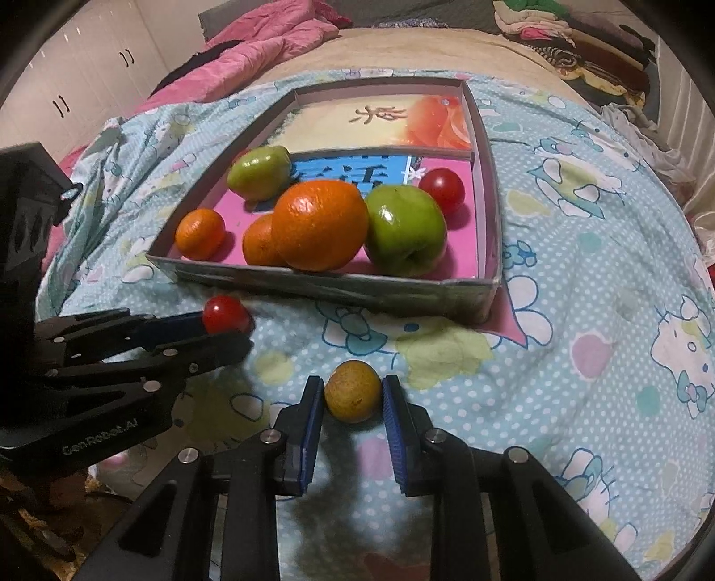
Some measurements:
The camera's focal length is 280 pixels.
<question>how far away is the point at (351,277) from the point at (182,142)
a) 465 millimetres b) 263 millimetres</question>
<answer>a</answer>
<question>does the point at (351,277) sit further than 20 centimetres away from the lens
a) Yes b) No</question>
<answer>b</answer>
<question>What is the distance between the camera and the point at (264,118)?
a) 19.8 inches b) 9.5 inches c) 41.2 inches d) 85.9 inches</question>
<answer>b</answer>
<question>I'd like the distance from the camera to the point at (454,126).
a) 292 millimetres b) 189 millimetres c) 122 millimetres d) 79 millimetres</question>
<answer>b</answer>
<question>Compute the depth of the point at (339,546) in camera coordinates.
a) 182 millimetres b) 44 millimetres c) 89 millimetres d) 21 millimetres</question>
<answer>c</answer>
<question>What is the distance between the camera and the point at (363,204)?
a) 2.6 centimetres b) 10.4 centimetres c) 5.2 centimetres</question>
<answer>b</answer>
